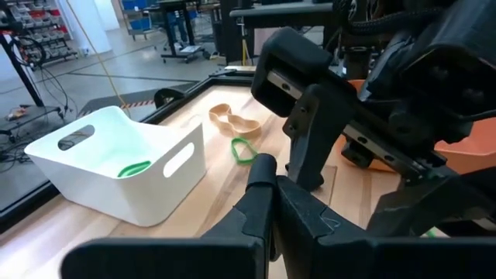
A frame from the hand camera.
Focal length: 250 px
The white basket located at [138, 198] is roughly 0.21 m across.
The white basket located at [138, 198] lies at roughly 0.26 m from the camera.
